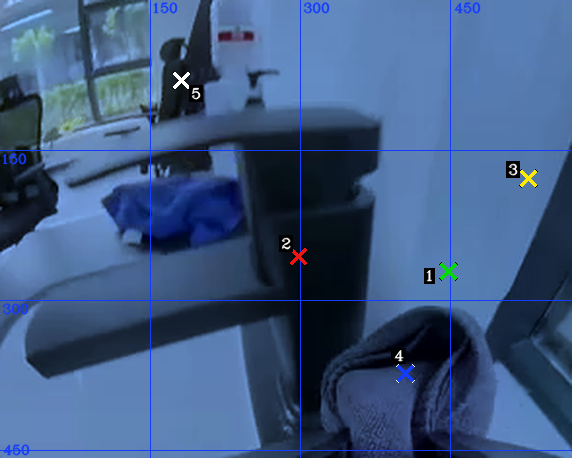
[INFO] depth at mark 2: 107 mm
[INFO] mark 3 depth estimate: 280 mm
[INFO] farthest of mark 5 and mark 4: mark 5
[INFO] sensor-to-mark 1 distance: 337 mm
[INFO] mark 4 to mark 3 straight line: 333 mm
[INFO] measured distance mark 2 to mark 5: 2345 mm
